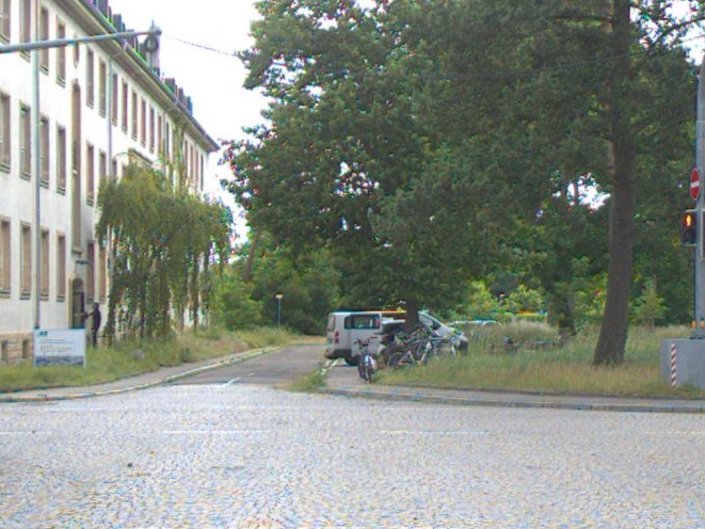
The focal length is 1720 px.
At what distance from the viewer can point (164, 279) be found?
63.9 meters

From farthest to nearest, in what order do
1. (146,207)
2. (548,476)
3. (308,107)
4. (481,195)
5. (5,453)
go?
(146,207) > (308,107) > (481,195) > (5,453) > (548,476)

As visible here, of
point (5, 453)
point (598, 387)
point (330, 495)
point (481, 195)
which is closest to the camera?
point (330, 495)

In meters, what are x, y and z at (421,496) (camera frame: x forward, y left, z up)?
(14.67, -0.59, -1.89)

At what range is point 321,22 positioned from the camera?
5386 centimetres

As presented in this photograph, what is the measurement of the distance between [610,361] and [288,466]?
2447 centimetres

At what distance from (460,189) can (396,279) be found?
17.2 m

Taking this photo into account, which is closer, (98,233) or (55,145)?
(55,145)

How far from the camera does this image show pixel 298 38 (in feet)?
174

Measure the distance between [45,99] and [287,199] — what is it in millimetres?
8403

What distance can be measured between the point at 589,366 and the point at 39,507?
25.9 meters

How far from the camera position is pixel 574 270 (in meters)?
76.2

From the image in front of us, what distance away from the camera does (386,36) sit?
54020mm

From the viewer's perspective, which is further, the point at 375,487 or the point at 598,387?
the point at 598,387

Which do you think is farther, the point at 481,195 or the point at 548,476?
the point at 481,195

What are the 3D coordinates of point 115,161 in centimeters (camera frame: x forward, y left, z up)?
(7091, 965, 402)

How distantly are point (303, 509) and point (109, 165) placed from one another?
186 ft

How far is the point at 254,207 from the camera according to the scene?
52309 mm

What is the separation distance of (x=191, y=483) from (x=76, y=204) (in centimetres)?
4763

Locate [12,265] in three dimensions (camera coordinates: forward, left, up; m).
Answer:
(50.83, 9.96, -0.01)

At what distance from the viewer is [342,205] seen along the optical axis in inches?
2073

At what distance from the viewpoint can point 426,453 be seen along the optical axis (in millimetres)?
19562

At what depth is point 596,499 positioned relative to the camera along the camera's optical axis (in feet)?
47.9
